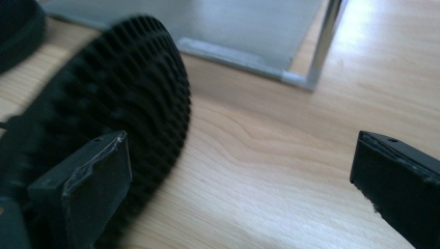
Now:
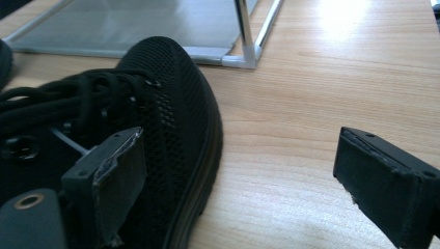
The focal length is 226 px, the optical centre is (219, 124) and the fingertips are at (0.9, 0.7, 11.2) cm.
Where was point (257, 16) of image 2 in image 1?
[314, 33]
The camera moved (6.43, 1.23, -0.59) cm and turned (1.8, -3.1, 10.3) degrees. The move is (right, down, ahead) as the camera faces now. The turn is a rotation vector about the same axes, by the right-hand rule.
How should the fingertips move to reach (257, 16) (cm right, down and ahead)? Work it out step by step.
Match in image 1: (314, 33)
Lens distortion: small
Corrected for the turn = (314, 33) rotated by (-1.8, 3.1, -10.3) degrees = (310, 23)
Disparity in x = 310 − 257 = 53 px
Pixels from centre = 310 − 219 = 91 px
Depth = (focal length × move right − pixels from centre × move ahead) / disparity = (226 × 6.43 − 91 × (-0.59)) / 53 = (1453.18 − (-53.69)) / 53 = 1506.87 / 53 = 28.4 cm
Right of the camera = (x − centre x) × depth / focal length = (257 − 219) × 28.4 / 226 = 4.8 cm
Down from the camera = (y − centre y) × depth / focal length = (16 − 124) × 28.4 / 226 = -13.6 cm
Offset = (right, down, depth) − fingertips = (4.8, -13.6, 28.4) − (0.9, 0.7, 11.2) = (3.9, -14.3, 17.2) cm
Between the fingers? no
